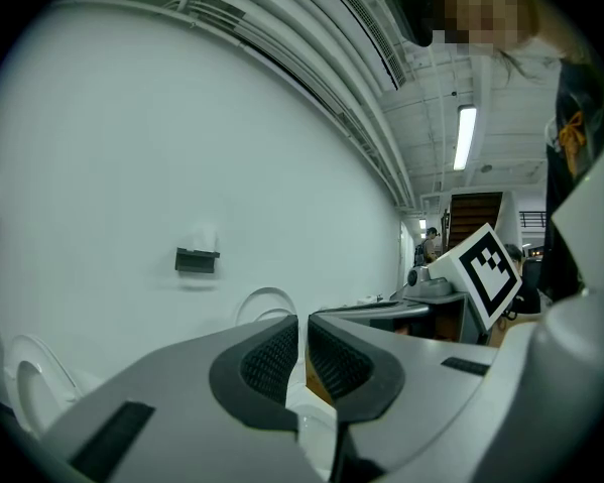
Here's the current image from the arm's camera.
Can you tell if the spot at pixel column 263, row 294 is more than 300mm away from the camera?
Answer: Yes
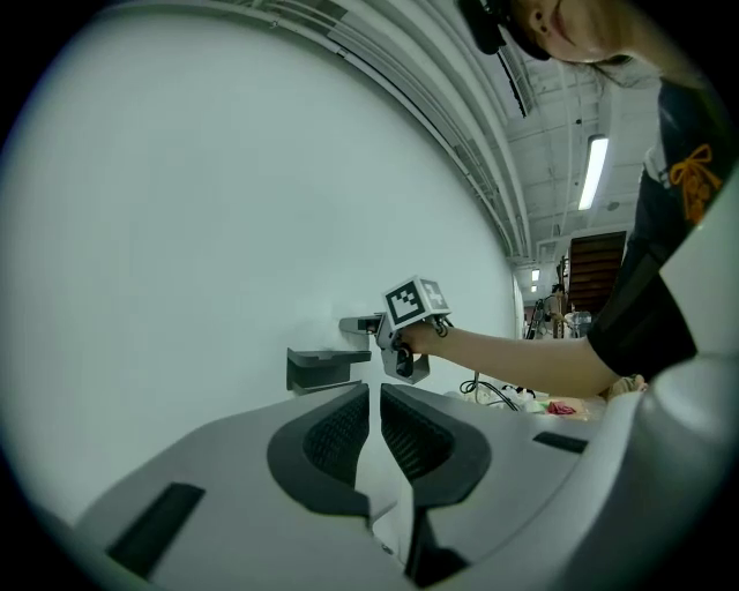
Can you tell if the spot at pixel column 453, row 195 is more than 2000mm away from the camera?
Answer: No
